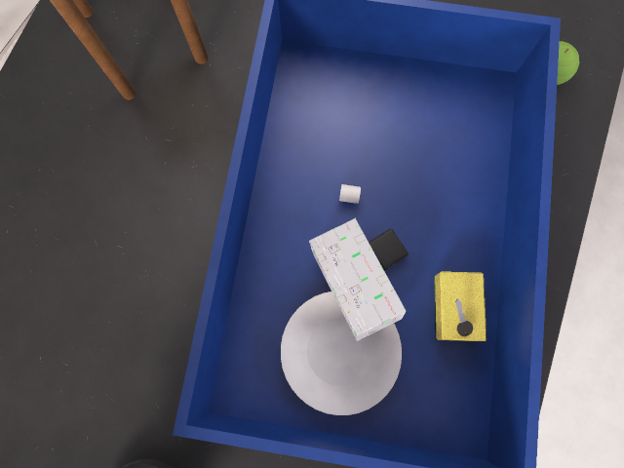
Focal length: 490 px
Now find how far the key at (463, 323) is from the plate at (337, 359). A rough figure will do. 17 cm.
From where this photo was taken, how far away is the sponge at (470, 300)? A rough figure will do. 66 cm.
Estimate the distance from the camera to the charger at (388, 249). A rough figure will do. 70 cm.
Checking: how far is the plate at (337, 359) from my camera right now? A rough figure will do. 68 cm.
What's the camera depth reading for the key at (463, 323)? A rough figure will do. 64 cm.
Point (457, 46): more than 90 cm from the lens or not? No.
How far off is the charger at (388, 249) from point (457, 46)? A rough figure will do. 32 cm.
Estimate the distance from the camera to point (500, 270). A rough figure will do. 71 cm.
